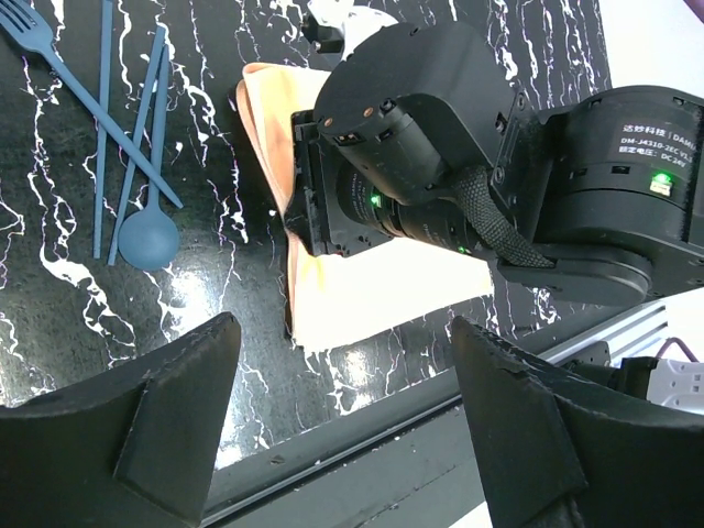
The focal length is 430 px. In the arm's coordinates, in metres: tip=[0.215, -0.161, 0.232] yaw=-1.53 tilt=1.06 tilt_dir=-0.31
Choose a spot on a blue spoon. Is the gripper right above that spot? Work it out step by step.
Blue spoon: at (150, 239)
Spot straight below the gripper: (199, 312)
Gap right in the picture ≈ -0.041 m
Gap up in the picture ≈ 0.054 m
Picture right, in the arm's axes = (cos(yaw), sin(yaw)) = (cos(-1.53), sin(-1.53)) = (0.041, -0.999)
Picture up, in the arm's axes = (-sin(yaw), cos(yaw)) = (0.999, 0.041)
Move = gap right × picture right + gap up × picture up = -0.041 × (0.041, -0.999) + 0.054 × (0.999, 0.041) = (0.052, 0.043) m
New position = tip + move = (0.215, -0.161) + (0.052, 0.043) = (0.267, -0.118) m
Length of the move = √(0.052² + 0.043²) = 0.067 m
Lined up (within 0.02 m)? 0.067 ≥ 0.02, so no
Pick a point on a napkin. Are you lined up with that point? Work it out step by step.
Napkin: at (348, 299)
Spot straight below the gripper: (199, 312)
Gap right in the picture ≈ 0.135 m
Gap up in the picture ≈ 0.014 m
Picture right, in the arm's axes = (cos(yaw), sin(yaw)) = (cos(-1.53), sin(-1.53)) = (0.041, -0.999)
Picture up, in the arm's axes = (-sin(yaw), cos(yaw)) = (0.999, 0.041)
Move = gap right × picture right + gap up × picture up = 0.135 × (0.041, -0.999) + 0.014 × (0.999, 0.041) = (0.020, -0.134) m
New position = tip + move = (0.215, -0.161) + (0.020, -0.134) = (0.235, -0.295) m
Length of the move = √(0.020² + (-0.134)²) = 0.135 m
Lined up (within 0.02 m)? 0.135 ≥ 0.02, so no
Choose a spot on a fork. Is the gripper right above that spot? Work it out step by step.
Fork: at (18, 24)
Spot straight below the gripper: (199, 312)
Gap right in the picture ≈ -0.127 m
Gap up in the picture ≈ 0.186 m
Picture right, in the arm's axes = (cos(yaw), sin(yaw)) = (cos(-1.53), sin(-1.53)) = (0.041, -0.999)
Picture up, in the arm's axes = (-sin(yaw), cos(yaw)) = (0.999, 0.041)
Move = gap right × picture right + gap up × picture up = -0.127 × (0.041, -0.999) + 0.186 × (0.999, 0.041) = (0.181, 0.134) m
New position = tip + move = (0.215, -0.161) + (0.181, 0.134) = (0.396, -0.027) m
Length of the move = √(0.181² + 0.134²) = 0.225 m
Lined up (within 0.02 m)? 0.225 ≥ 0.02, so no
